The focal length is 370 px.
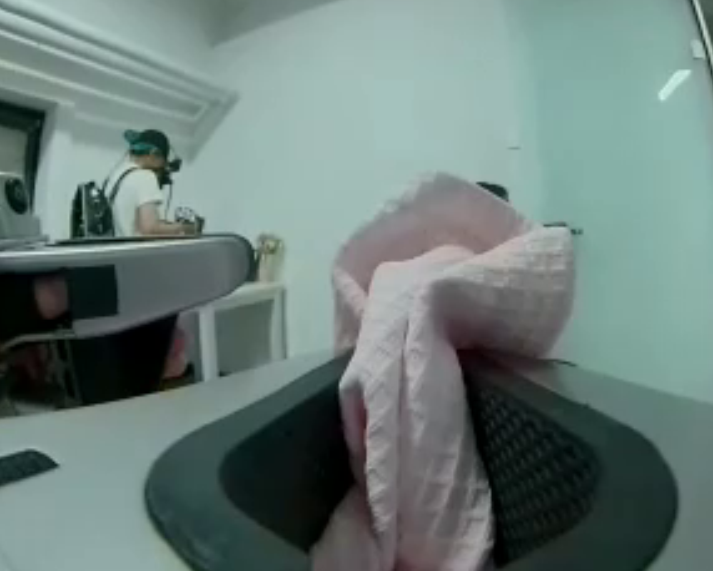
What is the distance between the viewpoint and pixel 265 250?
2368 mm

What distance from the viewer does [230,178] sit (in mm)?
2539

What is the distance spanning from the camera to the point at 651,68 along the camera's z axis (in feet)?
3.759

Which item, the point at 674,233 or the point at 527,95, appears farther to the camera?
the point at 527,95

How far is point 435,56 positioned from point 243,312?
76.96 inches

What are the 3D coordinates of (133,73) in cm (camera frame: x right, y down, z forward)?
(-147.5, -122.1, 199.4)

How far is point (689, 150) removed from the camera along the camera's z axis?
1151 mm

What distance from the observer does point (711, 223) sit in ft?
3.824

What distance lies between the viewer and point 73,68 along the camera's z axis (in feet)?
6.089

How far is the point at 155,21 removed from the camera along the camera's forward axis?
2.157 m

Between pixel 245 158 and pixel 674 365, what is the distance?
268.4 cm

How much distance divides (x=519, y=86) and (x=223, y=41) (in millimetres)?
2377

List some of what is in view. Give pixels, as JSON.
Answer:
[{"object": "cloth", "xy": [430, 367]}]

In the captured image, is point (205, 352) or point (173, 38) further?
point (173, 38)

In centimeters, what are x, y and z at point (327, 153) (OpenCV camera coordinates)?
(-18.1, -75.3, 210.5)

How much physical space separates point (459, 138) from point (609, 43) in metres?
0.864

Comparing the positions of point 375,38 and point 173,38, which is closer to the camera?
point 375,38

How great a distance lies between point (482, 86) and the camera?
157.4 centimetres
